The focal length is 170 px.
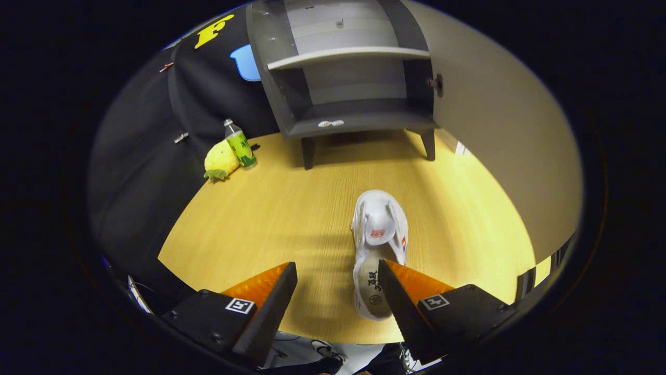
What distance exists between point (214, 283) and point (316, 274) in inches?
9.06

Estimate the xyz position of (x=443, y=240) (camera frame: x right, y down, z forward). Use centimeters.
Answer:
(18.0, 9.0, 23.9)

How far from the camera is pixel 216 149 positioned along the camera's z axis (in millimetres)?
461

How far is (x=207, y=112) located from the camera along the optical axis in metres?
0.603

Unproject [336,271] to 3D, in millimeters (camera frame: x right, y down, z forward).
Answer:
(-1, 137, 241)

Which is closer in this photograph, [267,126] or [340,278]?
[340,278]

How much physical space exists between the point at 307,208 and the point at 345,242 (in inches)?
4.71

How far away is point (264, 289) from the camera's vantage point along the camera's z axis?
0.296 ft

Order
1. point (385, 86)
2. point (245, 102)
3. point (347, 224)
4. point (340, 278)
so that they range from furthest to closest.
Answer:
point (245, 102)
point (385, 86)
point (347, 224)
point (340, 278)

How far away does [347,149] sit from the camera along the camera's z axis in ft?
1.578

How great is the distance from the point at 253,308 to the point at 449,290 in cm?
11.1

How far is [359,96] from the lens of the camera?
0.530m

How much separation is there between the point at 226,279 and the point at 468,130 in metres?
0.518

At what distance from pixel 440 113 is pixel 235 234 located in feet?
1.706

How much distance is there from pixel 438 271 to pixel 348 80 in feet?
2.215

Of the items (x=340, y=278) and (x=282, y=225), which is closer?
(x=340, y=278)

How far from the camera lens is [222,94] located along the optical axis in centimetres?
54.8

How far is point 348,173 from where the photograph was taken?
0.402 meters

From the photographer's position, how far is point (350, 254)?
10.20 inches

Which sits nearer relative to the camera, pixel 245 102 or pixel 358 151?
pixel 358 151

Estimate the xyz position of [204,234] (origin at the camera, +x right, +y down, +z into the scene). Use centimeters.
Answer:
(-34.6, 12.1, 33.4)

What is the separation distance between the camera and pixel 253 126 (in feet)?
2.373

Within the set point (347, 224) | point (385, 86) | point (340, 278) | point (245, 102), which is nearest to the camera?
point (340, 278)
